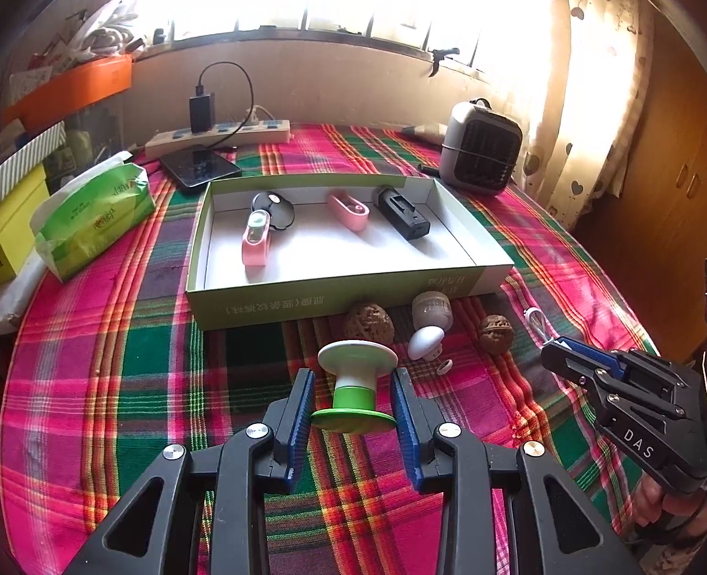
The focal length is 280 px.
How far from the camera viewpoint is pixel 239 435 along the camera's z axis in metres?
0.07

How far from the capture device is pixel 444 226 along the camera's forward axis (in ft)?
0.96

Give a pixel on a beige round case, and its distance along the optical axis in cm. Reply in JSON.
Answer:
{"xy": [431, 309], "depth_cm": 17.5}

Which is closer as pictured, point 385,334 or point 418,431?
point 418,431

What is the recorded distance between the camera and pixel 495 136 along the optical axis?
0.32m

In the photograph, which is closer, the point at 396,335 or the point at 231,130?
the point at 396,335

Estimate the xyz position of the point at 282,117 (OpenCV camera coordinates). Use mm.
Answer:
(-152, -370, 524)

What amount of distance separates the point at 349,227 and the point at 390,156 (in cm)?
25.2

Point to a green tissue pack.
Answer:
(95,212)

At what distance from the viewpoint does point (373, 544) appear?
0.09m

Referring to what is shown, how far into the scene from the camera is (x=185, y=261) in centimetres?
20.3

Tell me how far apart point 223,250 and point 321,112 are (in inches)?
19.17

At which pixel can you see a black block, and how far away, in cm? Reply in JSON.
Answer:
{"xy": [401, 213], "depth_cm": 26.2}

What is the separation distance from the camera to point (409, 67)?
498 mm

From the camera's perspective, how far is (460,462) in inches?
2.41

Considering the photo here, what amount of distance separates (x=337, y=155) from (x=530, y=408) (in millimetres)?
400

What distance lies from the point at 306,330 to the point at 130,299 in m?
0.14

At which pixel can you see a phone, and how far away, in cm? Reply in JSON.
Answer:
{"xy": [199, 167], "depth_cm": 30.4}

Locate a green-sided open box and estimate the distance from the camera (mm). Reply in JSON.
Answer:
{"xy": [352, 290], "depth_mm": 171}

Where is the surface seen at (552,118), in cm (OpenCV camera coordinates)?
(40.4, -35.3, 39.6)

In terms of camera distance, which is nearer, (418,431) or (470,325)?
(418,431)

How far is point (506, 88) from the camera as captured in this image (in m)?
0.47
